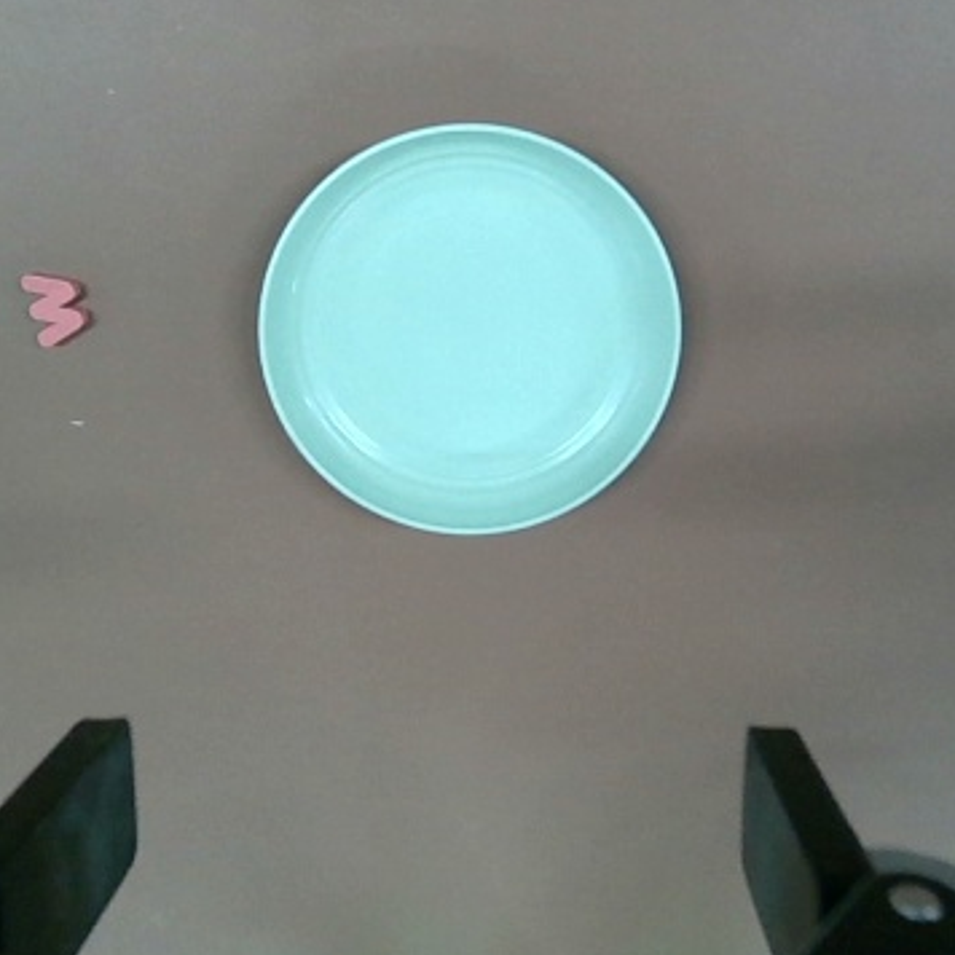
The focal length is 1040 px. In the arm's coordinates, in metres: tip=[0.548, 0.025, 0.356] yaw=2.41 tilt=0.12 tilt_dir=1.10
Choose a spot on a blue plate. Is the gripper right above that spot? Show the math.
Blue plate: pixel (470, 315)
Going straight down, the gripper lands at: (463, 325)
Error right in the picture: about 0.004 m
Error up in the picture: about 0.005 m
Picture right, in the arm's axes = (cos(yaw), sin(yaw)) = (cos(2.41), sin(2.41)) = (-0.744, 0.668)
Picture up, in the arm's axes = (-sin(yaw), cos(yaw)) = (-0.668, -0.744)
Move = error right * picture right + error up * picture up = 0.004 * (-0.744, 0.668) + 0.005 * (-0.668, -0.744) = (-0.006, -0.001) m
New position = tip + move = (0.548, 0.025) + (-0.006, -0.001) = (0.542, 0.024) m
Length of the move = sqrt((-0.006)^2 + (-0.001)^2) = 0.006 m
Lined up (within 0.02 m)? 0.006 < 0.02, so yes
